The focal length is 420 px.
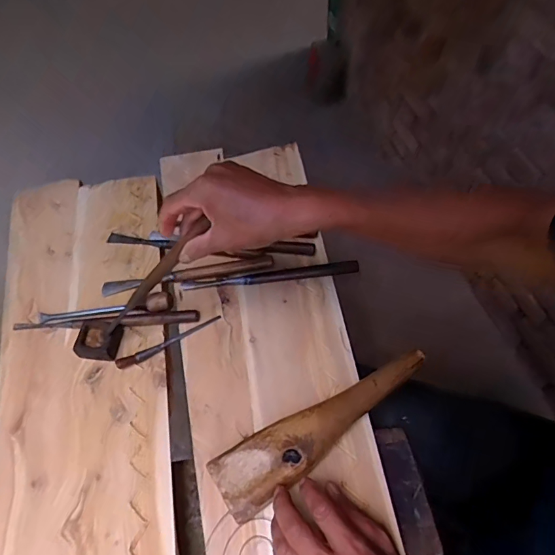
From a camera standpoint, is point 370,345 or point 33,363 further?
point 370,345

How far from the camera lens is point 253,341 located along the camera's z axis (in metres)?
0.555

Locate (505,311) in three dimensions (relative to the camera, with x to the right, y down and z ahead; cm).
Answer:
(65.1, 9.6, 119.9)

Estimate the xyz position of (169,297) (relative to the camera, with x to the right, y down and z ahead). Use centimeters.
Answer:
(-15.0, 2.8, 57.8)

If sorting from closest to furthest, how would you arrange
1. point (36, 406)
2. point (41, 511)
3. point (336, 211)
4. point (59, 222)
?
point (336, 211) → point (41, 511) → point (36, 406) → point (59, 222)

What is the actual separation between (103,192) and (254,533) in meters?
0.592

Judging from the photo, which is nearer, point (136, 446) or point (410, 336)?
point (136, 446)

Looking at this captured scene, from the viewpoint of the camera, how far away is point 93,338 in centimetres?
54.6

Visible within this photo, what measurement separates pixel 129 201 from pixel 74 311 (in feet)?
0.749

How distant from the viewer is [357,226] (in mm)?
400

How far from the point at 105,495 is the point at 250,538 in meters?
0.166

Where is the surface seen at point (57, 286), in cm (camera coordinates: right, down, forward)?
(-32.8, 1.4, 61.7)

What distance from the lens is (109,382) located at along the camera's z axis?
1.741 feet

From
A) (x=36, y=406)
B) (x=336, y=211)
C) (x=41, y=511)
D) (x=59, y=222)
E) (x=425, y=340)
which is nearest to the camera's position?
(x=336, y=211)

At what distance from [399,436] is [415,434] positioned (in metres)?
0.045

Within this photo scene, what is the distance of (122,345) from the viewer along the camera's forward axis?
563mm

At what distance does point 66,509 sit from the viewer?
44.6 cm

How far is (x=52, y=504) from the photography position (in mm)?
449

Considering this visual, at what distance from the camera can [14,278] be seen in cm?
63.3

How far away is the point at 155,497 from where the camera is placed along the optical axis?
17.92 inches

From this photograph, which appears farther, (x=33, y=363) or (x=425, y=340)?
(x=425, y=340)

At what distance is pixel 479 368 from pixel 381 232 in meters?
1.074

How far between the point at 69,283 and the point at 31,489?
282 millimetres
